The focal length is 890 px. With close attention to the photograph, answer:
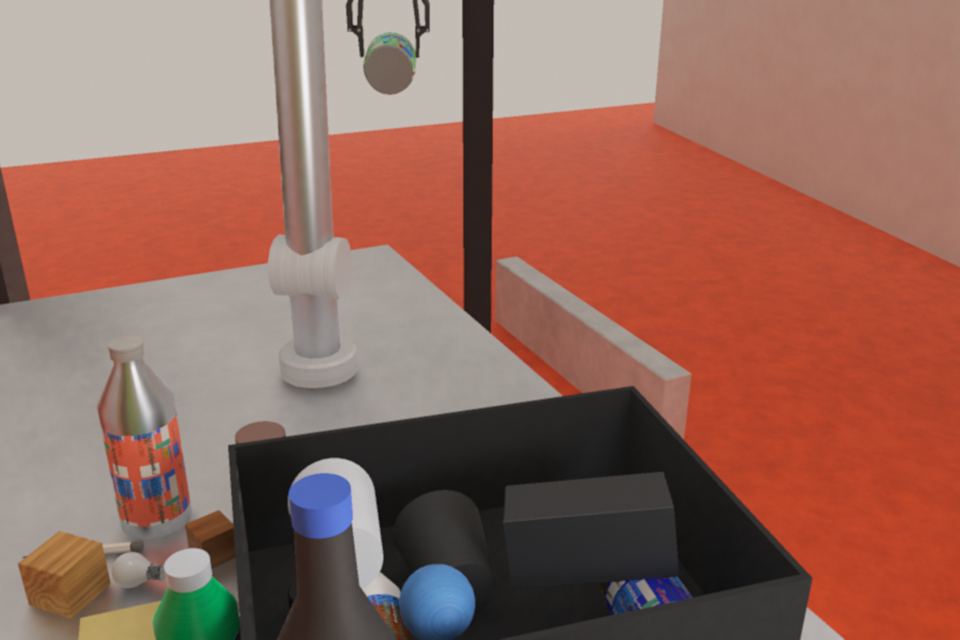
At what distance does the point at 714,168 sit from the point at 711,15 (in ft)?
2.87

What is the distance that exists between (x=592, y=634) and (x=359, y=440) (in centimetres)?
31.4

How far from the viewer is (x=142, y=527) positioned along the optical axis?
865mm

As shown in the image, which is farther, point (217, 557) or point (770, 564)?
point (217, 557)

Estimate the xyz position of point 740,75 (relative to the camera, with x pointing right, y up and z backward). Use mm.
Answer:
(1328, 1247, -4546)

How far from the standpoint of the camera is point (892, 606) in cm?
167.6

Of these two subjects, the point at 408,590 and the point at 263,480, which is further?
the point at 263,480

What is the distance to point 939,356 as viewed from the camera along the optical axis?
8.607 feet

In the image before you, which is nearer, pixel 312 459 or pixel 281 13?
pixel 312 459

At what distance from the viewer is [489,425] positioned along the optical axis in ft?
2.85

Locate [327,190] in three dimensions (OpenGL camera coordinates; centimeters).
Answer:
(-18.4, 15.7, -107.8)

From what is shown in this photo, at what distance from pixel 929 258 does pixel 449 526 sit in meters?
3.15

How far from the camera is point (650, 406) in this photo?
869 millimetres

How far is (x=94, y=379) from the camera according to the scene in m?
1.17

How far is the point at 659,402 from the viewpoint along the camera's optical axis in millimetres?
2086

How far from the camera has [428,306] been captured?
138.6 centimetres

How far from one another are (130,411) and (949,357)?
247.7cm
